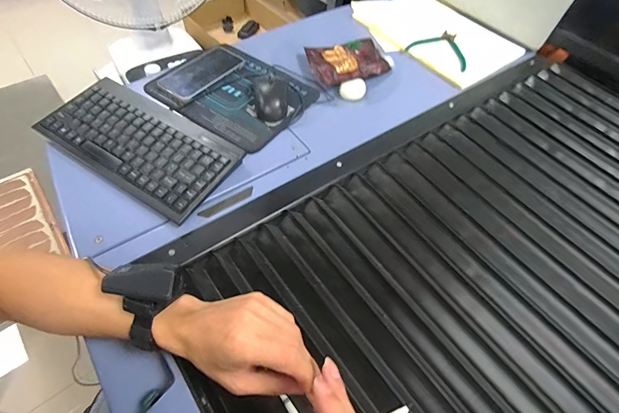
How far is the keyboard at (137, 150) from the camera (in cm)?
49.3
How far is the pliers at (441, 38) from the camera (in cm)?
71.0
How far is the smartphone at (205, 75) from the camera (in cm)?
61.2
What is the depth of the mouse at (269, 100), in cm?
57.0
